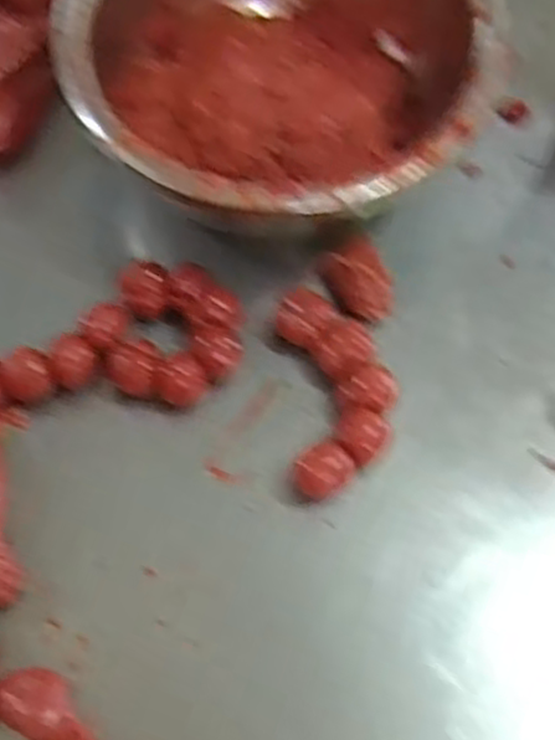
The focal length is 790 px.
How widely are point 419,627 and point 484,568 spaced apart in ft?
0.190

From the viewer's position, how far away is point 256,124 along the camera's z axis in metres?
0.602

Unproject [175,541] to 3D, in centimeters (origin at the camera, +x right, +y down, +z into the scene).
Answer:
(-6.7, 11.5, 50.5)

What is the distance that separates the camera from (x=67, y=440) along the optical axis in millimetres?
523

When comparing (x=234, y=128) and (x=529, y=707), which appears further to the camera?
(x=234, y=128)

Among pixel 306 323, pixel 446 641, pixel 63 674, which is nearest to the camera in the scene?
pixel 63 674

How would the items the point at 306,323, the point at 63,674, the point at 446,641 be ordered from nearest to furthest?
the point at 63,674
the point at 446,641
the point at 306,323

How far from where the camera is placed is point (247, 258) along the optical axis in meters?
0.616

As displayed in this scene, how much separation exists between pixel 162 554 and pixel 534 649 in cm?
24.3

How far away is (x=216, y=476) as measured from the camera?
52.6cm

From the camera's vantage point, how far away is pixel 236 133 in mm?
601

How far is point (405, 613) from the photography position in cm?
50.7

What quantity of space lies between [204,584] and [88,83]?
332 millimetres

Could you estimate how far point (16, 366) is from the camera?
517 millimetres

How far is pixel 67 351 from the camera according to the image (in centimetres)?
53.4

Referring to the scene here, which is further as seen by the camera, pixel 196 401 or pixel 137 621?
pixel 196 401

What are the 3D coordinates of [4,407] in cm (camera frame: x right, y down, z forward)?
(-18.6, 2.8, 52.5)

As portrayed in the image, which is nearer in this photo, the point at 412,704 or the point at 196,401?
the point at 412,704

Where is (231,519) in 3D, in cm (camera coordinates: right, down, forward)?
(-3.1, 10.2, 51.7)

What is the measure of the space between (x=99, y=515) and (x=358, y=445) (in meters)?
0.174

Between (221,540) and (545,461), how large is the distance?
0.726 ft

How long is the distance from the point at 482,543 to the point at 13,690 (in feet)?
1.020

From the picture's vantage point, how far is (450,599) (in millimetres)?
510
